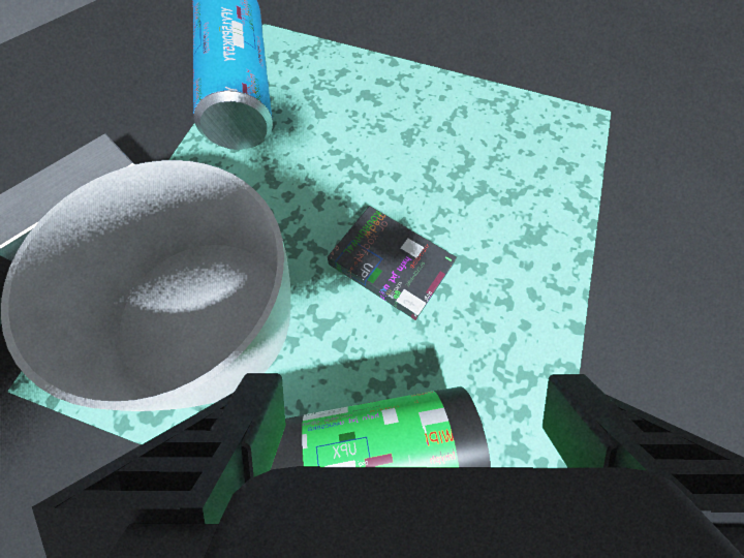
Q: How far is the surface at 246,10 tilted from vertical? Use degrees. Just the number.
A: 44
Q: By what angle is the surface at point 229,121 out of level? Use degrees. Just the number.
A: 90
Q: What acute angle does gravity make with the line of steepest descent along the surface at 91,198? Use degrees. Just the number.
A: 2
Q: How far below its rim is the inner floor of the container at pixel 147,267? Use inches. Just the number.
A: 2.8
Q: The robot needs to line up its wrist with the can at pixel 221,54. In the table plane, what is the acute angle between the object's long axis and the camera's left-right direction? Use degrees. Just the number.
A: 80
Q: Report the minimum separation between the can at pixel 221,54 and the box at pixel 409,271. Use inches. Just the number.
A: 3.8
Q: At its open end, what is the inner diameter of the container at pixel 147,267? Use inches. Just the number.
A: 4.7
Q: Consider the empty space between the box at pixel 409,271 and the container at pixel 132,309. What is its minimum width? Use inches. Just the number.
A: 1.1
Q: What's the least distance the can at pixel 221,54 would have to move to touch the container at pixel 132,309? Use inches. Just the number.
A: 2.7
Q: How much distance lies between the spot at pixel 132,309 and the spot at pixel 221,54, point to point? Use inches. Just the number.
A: 7.1
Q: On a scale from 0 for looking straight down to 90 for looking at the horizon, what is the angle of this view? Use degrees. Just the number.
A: 24
